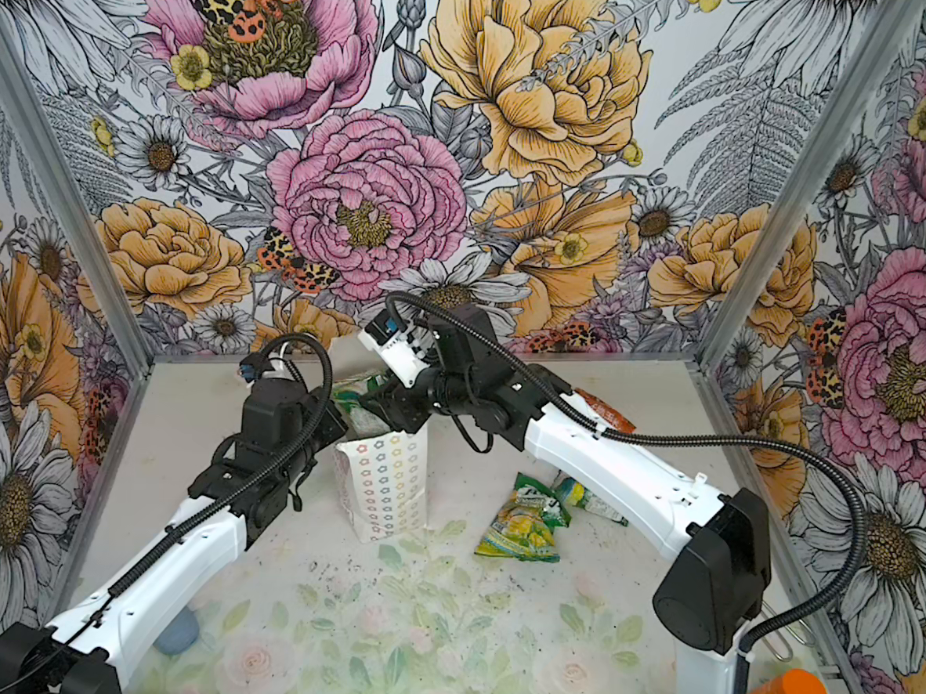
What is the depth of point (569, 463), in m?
0.58
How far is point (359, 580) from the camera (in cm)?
93.2
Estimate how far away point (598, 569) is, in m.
0.94
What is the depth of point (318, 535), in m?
0.98
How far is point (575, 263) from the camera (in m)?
1.11
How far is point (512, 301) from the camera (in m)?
1.17
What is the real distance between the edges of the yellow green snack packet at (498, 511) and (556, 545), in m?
0.11
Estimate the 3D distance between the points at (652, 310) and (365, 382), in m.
0.70
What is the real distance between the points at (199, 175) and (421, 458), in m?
0.59
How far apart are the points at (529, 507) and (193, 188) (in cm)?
76.2
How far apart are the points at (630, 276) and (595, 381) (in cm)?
21.5
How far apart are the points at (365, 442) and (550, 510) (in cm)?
36.0
